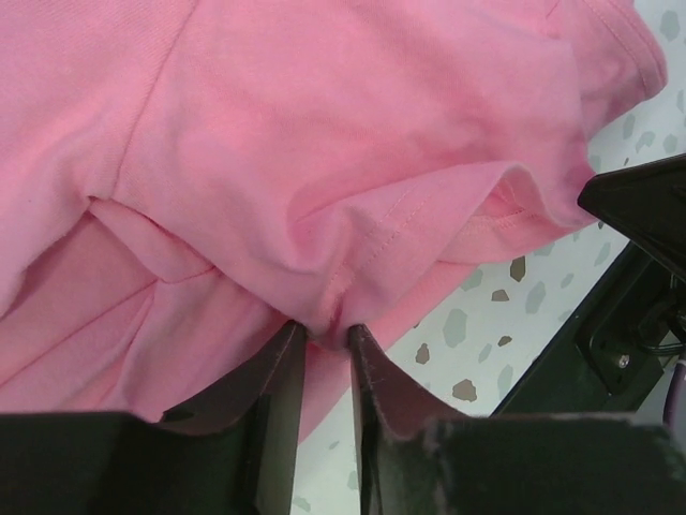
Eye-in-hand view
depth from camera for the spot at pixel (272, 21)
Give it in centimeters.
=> Its depth is about 13.2 cm.
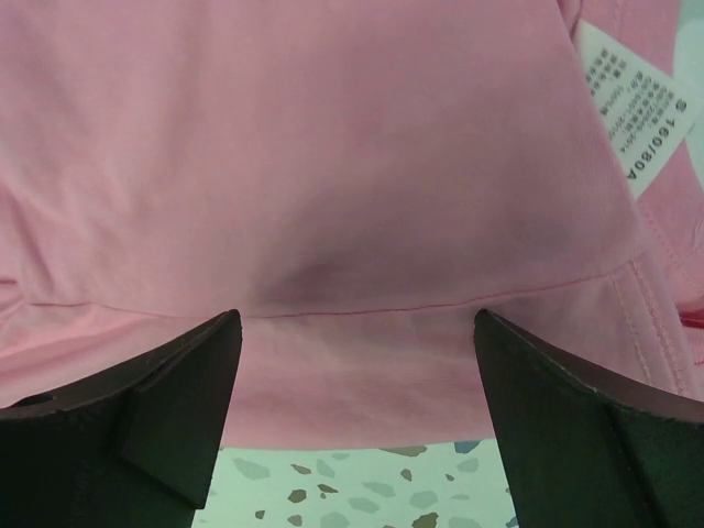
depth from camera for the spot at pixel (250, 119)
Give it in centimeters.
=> Its depth is about 13.5 cm.
